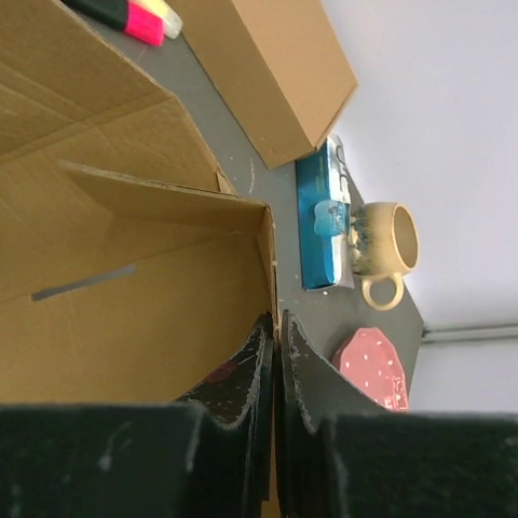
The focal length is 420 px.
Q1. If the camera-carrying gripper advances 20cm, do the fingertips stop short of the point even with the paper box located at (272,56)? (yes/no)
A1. Yes.

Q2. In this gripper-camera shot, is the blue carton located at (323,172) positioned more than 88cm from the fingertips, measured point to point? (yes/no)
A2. No.

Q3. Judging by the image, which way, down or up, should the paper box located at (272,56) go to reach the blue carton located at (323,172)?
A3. Down.

